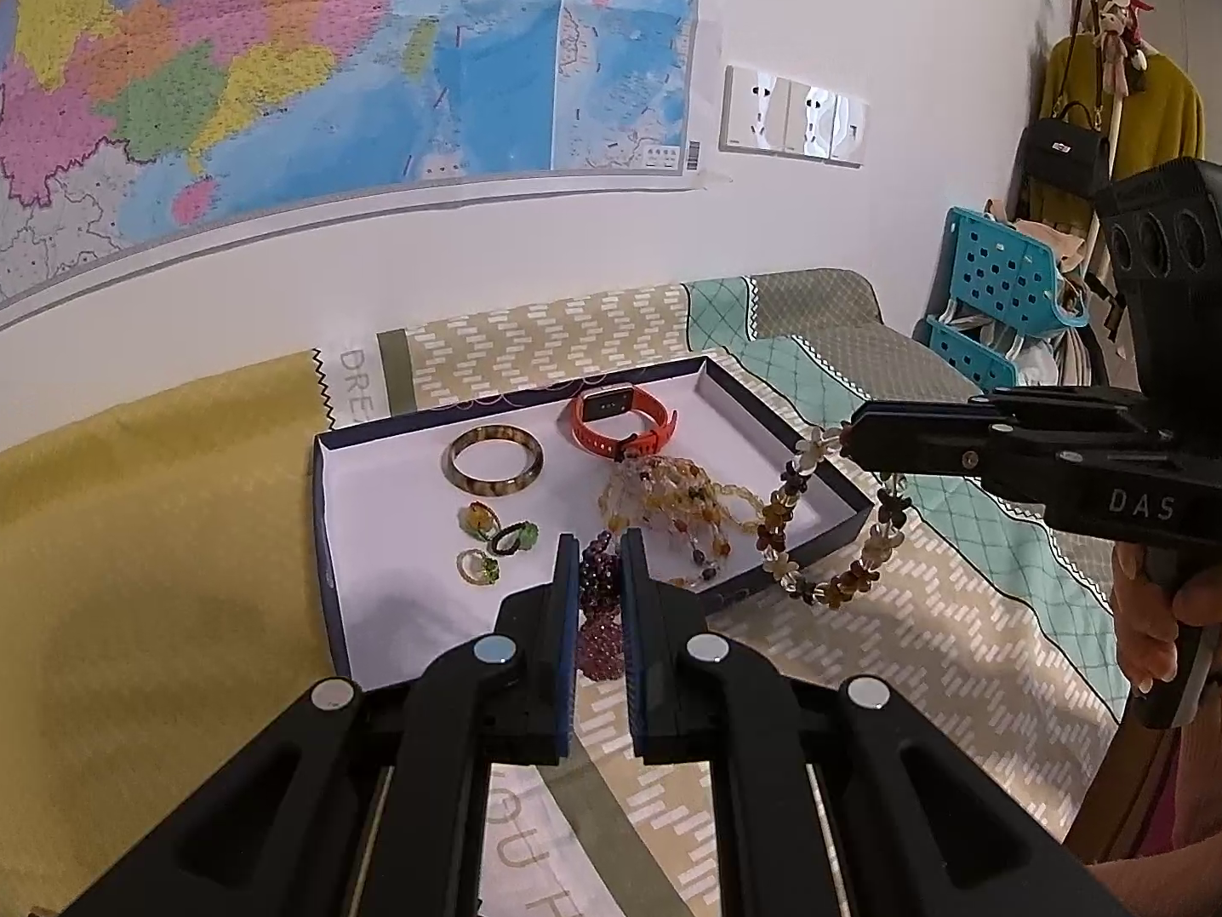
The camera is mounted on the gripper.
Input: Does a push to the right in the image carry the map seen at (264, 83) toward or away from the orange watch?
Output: toward
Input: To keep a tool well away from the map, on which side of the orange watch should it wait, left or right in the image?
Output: right
